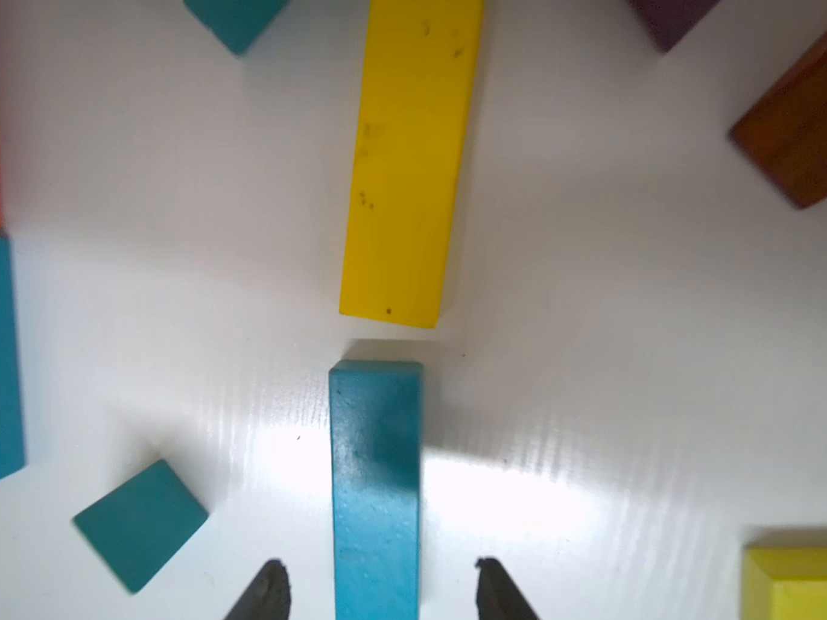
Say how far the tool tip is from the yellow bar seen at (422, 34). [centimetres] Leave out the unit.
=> 13.3
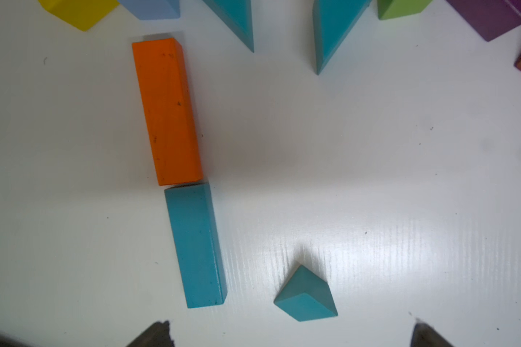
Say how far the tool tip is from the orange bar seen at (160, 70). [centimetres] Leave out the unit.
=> 16.9
